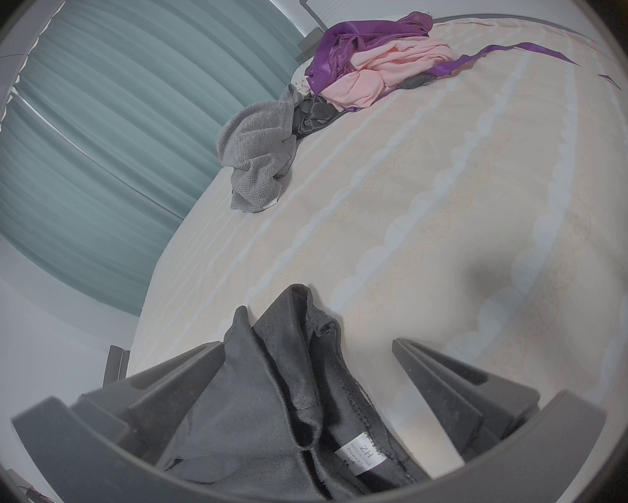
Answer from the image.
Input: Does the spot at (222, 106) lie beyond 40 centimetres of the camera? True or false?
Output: True
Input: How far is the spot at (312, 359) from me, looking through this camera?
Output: Its depth is about 10.8 centimetres.
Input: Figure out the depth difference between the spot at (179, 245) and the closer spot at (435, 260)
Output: Depth difference is 61.9 centimetres.
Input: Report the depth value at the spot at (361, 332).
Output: I'd say 10.7 centimetres.
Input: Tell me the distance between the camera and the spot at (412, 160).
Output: It's 14.4 centimetres away.
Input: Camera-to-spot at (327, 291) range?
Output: Estimated at 13.7 centimetres.
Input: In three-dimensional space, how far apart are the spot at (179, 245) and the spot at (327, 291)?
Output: My estimate is 85.4 centimetres.
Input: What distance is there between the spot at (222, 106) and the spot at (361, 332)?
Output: I get 155.5 centimetres.
